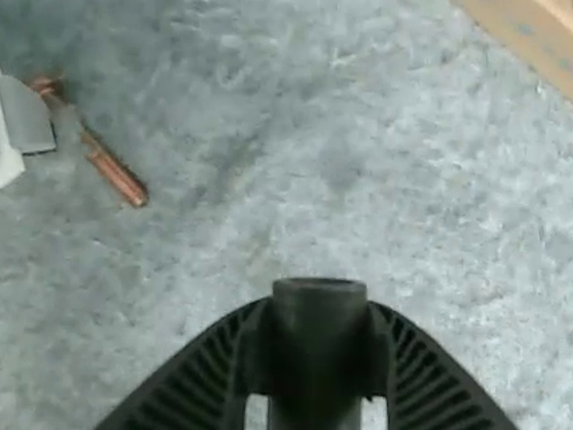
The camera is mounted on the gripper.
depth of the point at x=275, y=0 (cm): 28.7
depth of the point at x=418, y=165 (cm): 27.6
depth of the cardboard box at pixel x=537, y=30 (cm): 24.8
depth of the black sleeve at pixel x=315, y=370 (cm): 11.8
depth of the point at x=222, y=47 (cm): 28.7
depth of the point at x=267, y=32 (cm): 28.6
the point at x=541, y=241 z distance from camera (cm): 27.1
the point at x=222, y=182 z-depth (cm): 28.1
